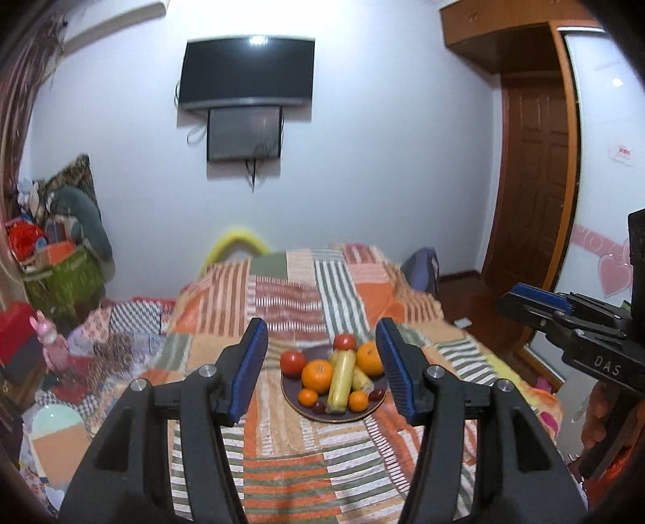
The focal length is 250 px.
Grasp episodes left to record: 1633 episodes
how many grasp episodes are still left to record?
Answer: There are 1633 episodes left to record.
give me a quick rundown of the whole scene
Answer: Bedroom view with a bed under a multicoloured patchwork cover and a dark dish of mixed produce between the gripper jaws. A TV hangs on the pale wall behind, with a brown door to the right. Clothes and bags are piled up on the left side.
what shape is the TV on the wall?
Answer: It's a wide rectangle.
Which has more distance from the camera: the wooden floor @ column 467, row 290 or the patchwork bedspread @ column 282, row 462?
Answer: The wooden floor, it's more distant.
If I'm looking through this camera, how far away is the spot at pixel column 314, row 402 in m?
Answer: The spot at pixel column 314, row 402 sits about 0.357 m away.
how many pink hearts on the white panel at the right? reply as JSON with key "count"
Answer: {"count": 1}
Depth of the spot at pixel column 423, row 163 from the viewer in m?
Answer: The spot at pixel column 423, row 163 sits about 1.552 m away.
